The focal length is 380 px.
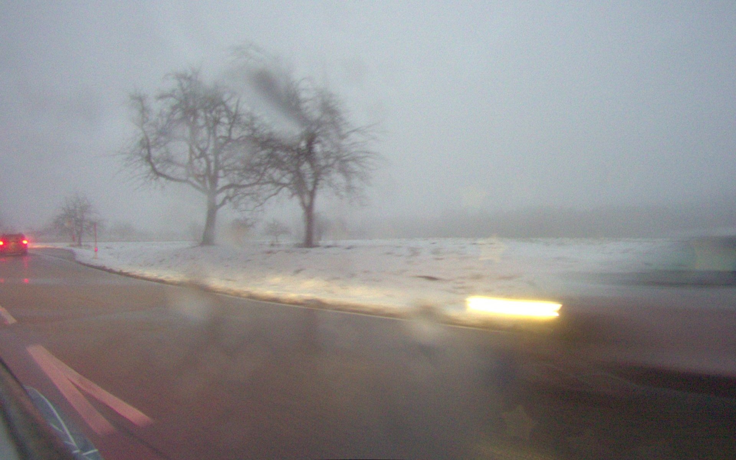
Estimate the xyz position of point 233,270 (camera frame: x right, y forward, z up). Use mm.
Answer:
(-5379, 15964, -1695)

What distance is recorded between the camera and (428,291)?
9.76m

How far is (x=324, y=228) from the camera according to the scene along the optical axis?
16.8 meters

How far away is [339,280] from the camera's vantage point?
11800mm

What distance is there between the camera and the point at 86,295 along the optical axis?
10.5 meters

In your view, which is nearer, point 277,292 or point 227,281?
point 277,292

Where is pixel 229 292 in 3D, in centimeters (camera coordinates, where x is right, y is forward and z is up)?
(-368, 1056, -170)

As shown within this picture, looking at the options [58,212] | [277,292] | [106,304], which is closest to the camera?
[106,304]

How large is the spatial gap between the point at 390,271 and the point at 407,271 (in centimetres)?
56

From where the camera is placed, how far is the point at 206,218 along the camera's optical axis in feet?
70.7

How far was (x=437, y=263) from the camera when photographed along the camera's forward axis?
10567 mm

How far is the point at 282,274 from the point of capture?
13597 millimetres

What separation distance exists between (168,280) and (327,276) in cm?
582

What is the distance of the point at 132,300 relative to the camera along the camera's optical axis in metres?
9.51

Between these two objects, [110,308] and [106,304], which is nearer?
[110,308]

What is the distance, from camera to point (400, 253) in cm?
1276

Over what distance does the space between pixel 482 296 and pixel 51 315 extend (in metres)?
9.10

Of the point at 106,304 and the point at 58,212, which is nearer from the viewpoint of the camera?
the point at 106,304

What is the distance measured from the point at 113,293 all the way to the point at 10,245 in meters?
28.3

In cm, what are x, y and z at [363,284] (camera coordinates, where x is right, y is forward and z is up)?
(4, 1116, -157)

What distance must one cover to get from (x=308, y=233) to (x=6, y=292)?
999 cm

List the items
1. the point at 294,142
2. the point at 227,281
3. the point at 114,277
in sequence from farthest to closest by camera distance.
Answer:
the point at 114,277 > the point at 227,281 > the point at 294,142

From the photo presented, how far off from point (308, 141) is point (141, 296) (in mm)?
10140
